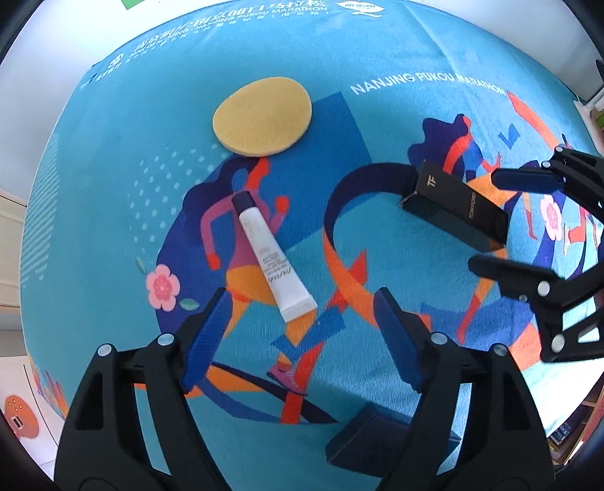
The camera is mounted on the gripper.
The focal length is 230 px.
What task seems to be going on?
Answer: Picking up small cosmetic items
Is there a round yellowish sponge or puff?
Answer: Yes, there is a round yellowish pad near the top.
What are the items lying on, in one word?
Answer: Cloth
Range to pixel (299,93)?
Answer: Around 14.8 cm.
Please tell me the depth of pixel (288,392) as seen from the camera.
Answer: Around 12.1 cm.
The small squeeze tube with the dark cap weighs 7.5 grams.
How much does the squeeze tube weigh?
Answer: 7.5 grams
the depth at the white tube at (270,261)?
Answer: Around 13.1 cm.
